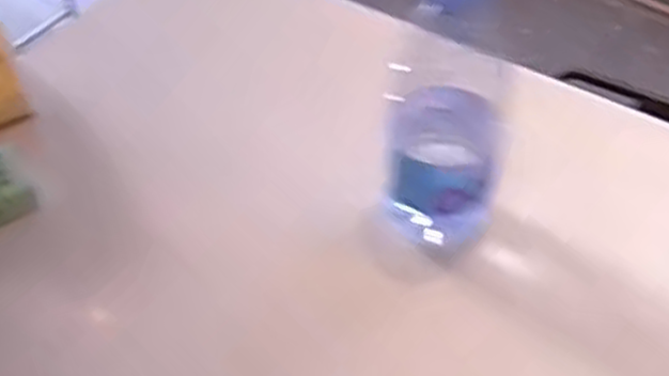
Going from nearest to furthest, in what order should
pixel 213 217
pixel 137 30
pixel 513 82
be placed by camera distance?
1. pixel 513 82
2. pixel 213 217
3. pixel 137 30

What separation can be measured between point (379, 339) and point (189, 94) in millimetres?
223

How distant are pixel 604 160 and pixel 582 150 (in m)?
0.016

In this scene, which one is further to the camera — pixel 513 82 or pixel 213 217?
pixel 213 217

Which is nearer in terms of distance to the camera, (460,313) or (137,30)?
(460,313)

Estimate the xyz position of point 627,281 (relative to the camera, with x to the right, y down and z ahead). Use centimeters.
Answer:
(18.5, 5.9, 53.9)

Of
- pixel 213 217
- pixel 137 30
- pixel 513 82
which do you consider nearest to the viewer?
pixel 513 82

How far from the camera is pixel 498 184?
526 millimetres

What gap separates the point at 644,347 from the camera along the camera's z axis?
53.9 centimetres

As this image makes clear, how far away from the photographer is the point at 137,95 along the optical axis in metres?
0.603

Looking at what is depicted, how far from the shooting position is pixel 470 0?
8.898ft

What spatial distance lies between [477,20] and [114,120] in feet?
7.611

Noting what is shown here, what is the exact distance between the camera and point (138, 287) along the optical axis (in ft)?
1.805

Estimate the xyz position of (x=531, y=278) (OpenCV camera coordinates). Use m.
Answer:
(0.126, 0.058, 0.538)

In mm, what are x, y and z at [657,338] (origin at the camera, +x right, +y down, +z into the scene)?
(203, 95, 537)

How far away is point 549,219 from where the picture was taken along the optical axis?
53.4 centimetres

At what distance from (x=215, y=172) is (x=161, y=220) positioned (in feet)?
0.168

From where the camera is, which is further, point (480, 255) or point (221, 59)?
point (221, 59)

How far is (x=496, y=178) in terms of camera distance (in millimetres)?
525

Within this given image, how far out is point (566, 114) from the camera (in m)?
0.522

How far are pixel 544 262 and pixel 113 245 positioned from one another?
0.952 ft

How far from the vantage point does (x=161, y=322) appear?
0.538m

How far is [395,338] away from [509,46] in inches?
96.92
